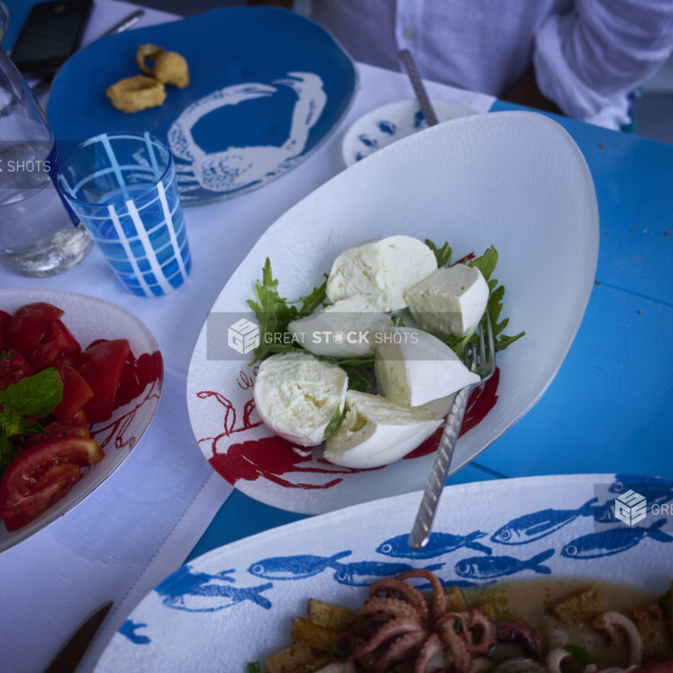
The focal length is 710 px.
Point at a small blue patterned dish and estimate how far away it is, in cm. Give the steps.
Location: (393, 126)
Edges: (341, 144), (464, 105)
Size in the image = √((464 - 341)² + (144 - 105)²) = 129 px
Physical size ≈ 11.0 cm
Depth = focal length · physical size / size in the image = 710 · 11.0 / 129 = 60.5 cm
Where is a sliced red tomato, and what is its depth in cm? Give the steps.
Location: (42, 477)
Edges: (0, 513), (89, 439)
Size in the image = √((89 - 0)² + (513 - 439)²) = 116 px
Physical size ≈ 6.5 cm
Depth = focal length · physical size / size in the image = 710 · 6.5 / 116 = 39.8 cm
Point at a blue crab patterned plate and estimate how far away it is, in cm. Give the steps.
Location: (222, 101)
Edges: (50, 104), (355, 86)
Size in the image = √((355 - 50)² + (104 - 86)²) = 306 px
Physical size ≈ 28.0 cm
Depth = focal length · physical size / size in the image = 710 · 28.0 / 306 = 65.0 cm
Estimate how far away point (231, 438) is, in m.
0.423
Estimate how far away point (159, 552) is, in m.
0.415
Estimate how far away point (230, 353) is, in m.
0.460
